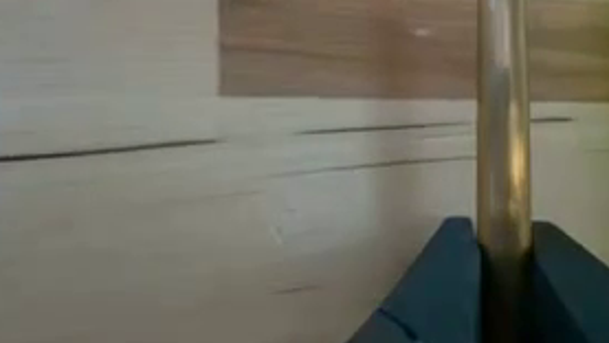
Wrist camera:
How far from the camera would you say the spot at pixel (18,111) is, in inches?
3.4 in
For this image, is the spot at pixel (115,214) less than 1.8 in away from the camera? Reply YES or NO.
NO
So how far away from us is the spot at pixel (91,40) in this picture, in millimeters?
88 mm
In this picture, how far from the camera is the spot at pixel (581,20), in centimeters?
10.9 cm
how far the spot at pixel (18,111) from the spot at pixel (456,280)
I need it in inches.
2.1 in
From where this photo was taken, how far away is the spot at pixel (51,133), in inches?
3.4 in
